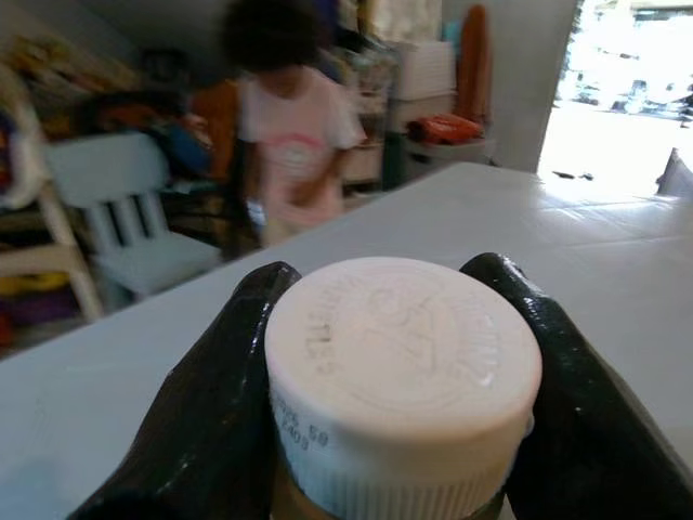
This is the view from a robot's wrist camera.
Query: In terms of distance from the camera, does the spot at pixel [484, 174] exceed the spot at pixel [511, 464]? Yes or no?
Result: Yes.
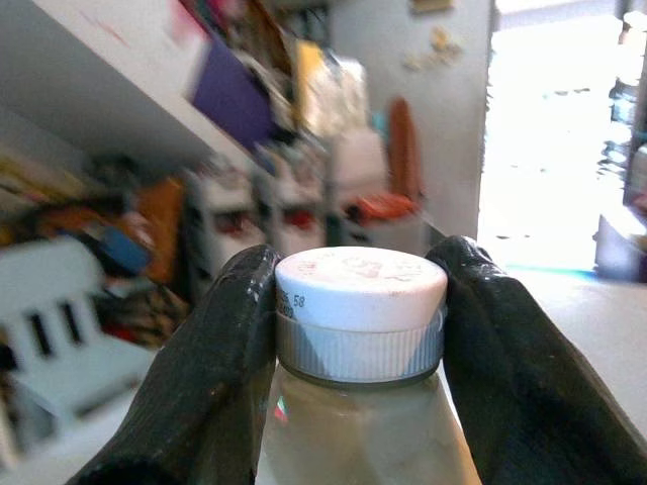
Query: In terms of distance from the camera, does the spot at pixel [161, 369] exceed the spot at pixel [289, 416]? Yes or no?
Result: No.
